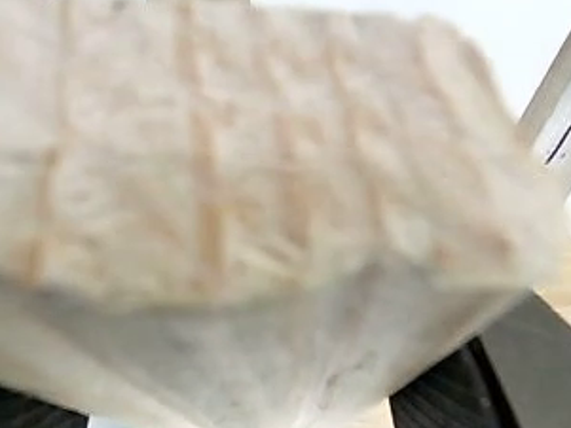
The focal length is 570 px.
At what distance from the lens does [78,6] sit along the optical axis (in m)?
0.06

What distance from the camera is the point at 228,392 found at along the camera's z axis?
6.8cm

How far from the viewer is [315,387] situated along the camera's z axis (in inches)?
2.82

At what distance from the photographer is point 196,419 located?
0.248ft

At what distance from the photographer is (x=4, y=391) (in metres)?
0.06

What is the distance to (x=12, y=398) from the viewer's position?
0.207 feet
